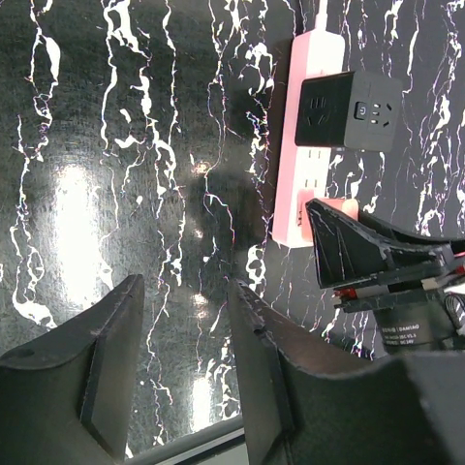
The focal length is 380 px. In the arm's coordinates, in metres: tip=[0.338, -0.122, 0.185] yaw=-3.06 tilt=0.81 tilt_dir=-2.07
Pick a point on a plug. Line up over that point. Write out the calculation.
Plug: at (348, 108)
Where the gripper would land: (79, 217)
Gap right in the image ≈ 0.189 m
Gap up in the image ≈ 0.086 m
Image right, in the arm's axes = (cos(yaw), sin(yaw)) = (cos(-3.06), sin(-3.06)) = (-0.997, -0.082)
Image up, in the arm's axes = (-sin(yaw), cos(yaw)) = (0.082, -0.997)
Move = gap right * image right + gap up * image up = 0.189 * (-0.997, -0.082) + 0.086 * (0.082, -0.997) = (-0.181, -0.101) m
Target = tip + move = (0.338, -0.122) + (-0.181, -0.101) = (0.157, -0.223) m
Distance to move = sqrt((-0.181)^2 + (-0.101)^2) = 0.207 m
Lined up before the move (within 0.02 m)? 0.207 >= 0.02, so no
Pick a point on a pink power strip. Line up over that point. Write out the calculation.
Pink power strip: at (318, 50)
Where the gripper would land: (79, 217)
Gap right in the image ≈ 0.213 m
Gap up in the image ≈ 0.144 m
Image right, in the arm's axes = (cos(yaw), sin(yaw)) = (cos(-3.06), sin(-3.06)) = (-0.997, -0.082)
Image up, in the arm's axes = (-sin(yaw), cos(yaw)) = (0.082, -0.997)
Move = gap right * image right + gap up * image up = 0.213 * (-0.997, -0.082) + 0.144 * (0.082, -0.997) = (-0.201, -0.161) m
Target = tip + move = (0.338, -0.122) + (-0.201, -0.161) = (0.137, -0.283) m
Distance to move = sqrt((-0.201)^2 + (-0.161)^2) = 0.258 m
Lined up before the move (within 0.02 m)? 0.258 >= 0.02, so no
